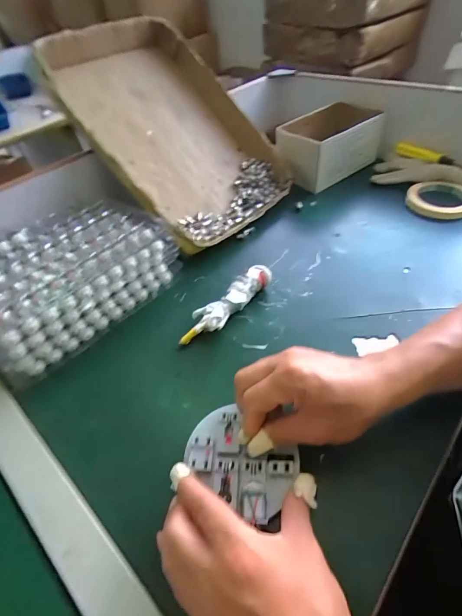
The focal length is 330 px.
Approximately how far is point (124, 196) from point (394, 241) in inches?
17.19

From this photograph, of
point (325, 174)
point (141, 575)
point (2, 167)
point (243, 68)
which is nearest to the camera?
point (141, 575)

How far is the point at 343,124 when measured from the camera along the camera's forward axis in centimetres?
70.1

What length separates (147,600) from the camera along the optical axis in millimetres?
248

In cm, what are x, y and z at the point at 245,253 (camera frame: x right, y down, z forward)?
(2.3, -8.5, 51.3)

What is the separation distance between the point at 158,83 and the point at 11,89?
0.951 metres

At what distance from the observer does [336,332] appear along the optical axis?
1.331ft

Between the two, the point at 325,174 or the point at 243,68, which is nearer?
the point at 325,174

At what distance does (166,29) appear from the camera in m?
0.553

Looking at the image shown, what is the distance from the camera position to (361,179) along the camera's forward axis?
2.165 feet

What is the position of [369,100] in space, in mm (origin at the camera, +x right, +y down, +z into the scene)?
(287, -431, 679)

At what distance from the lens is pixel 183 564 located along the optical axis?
0.229m

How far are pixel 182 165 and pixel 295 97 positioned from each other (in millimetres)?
400

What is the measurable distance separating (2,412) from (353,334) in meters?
0.415

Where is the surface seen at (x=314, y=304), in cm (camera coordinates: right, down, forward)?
(11.2, -0.5, 43.9)

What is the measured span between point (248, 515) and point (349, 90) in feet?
2.566

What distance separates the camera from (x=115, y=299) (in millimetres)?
429

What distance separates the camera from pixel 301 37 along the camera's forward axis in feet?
4.536

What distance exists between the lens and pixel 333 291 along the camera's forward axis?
17.82 inches

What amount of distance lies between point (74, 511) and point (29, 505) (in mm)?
44

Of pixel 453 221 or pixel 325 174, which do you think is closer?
pixel 453 221

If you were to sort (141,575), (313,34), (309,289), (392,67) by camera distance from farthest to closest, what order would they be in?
(392,67)
(313,34)
(309,289)
(141,575)

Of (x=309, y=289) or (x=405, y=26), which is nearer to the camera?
(x=309, y=289)
